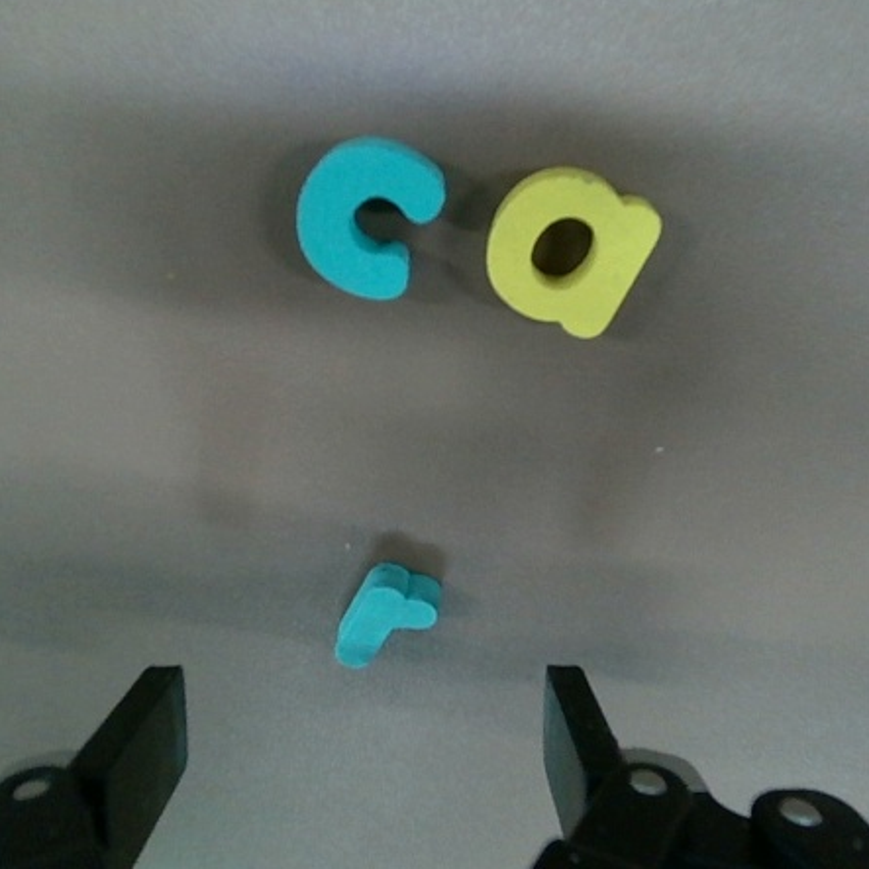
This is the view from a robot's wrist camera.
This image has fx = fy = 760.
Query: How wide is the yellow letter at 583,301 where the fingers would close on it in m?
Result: 0.025 m
